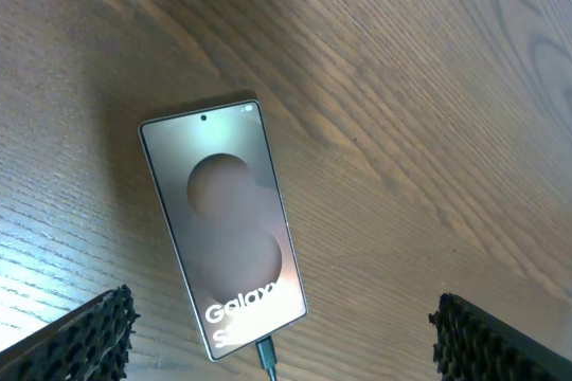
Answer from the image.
<question>Teleop here, how wide is the phone at (206, 144) so I can set the jaws?</question>
<answer>7.6 cm</answer>
<question>Along the viewing direction, how far away is the phone at (206, 144)?</question>
<answer>It's about 21.3 cm away.</answer>
<question>What does the phone at (206, 144) measure lengthwise?</question>
<answer>15.9 cm end to end.</answer>
